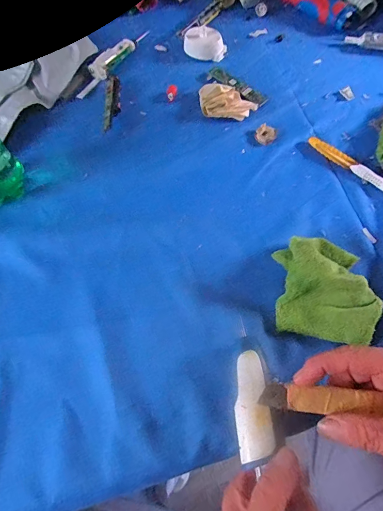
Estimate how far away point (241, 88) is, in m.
0.468
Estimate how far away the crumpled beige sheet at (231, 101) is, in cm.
44.6
